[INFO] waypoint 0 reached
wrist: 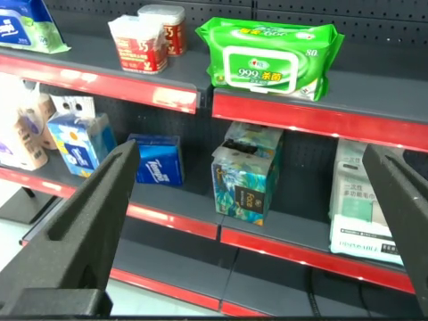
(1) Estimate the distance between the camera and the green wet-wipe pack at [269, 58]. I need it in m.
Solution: 0.422 meters
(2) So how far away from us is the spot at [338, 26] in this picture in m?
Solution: 0.620 meters
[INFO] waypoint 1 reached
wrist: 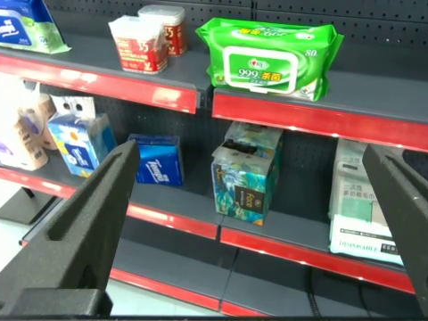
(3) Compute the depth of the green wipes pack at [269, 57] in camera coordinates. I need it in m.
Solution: 0.422 meters
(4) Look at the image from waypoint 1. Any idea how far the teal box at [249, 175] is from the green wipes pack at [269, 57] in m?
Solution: 0.279 meters
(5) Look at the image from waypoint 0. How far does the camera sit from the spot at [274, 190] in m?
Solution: 0.793 meters
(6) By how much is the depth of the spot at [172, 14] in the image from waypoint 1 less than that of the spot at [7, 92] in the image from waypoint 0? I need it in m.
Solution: 0.302 meters
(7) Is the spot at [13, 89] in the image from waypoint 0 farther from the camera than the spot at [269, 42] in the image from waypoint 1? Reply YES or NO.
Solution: YES
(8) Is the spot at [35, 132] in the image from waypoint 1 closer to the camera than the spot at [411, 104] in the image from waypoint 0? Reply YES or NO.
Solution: NO
